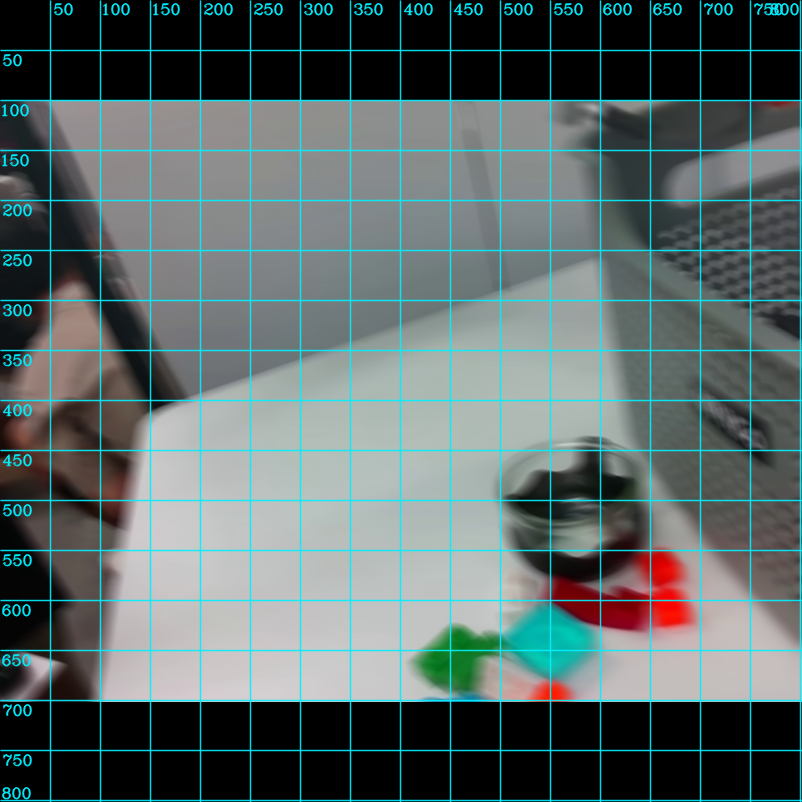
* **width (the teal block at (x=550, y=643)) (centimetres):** 3.3
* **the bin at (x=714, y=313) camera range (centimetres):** 29.0
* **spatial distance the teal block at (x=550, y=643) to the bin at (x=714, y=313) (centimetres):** 17.5
